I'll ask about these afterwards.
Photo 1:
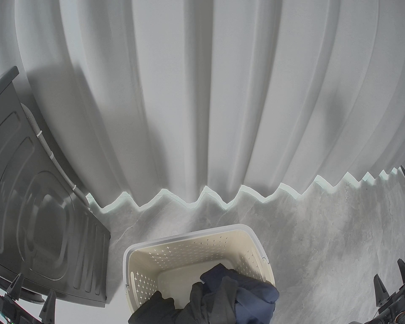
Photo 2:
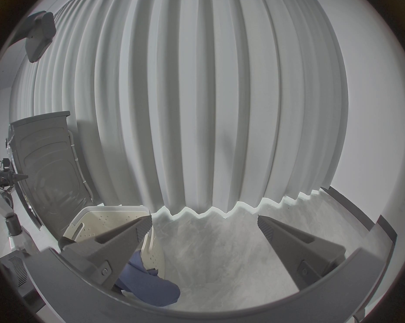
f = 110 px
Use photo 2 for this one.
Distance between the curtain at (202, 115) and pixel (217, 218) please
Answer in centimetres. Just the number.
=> 71.2
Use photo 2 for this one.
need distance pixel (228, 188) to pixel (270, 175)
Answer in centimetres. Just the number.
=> 37.1
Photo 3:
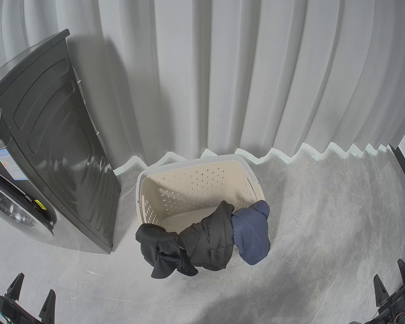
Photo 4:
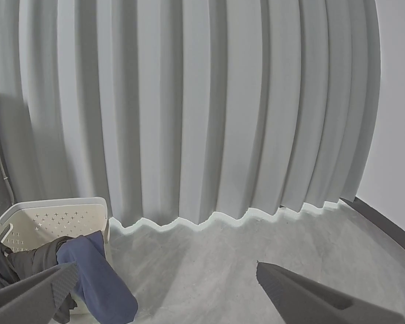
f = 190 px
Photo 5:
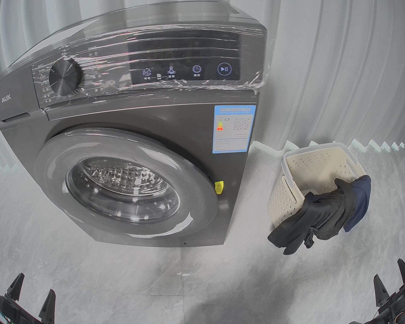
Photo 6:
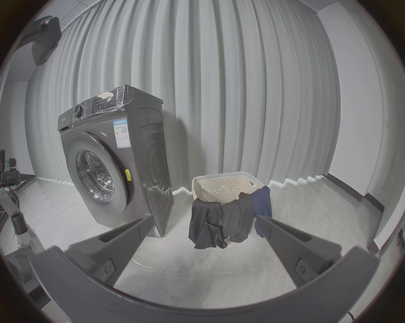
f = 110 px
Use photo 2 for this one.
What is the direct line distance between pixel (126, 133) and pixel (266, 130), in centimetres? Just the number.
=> 85.9
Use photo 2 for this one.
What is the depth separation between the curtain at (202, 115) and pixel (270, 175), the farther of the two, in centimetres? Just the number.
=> 22.9
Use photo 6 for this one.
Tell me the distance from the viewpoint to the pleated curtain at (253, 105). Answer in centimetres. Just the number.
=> 84.2
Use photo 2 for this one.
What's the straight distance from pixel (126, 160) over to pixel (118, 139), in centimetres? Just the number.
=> 16.0
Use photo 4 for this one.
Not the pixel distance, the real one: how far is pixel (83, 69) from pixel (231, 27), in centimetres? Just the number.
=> 72.0
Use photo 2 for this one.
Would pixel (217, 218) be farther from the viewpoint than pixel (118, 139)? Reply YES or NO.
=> YES.
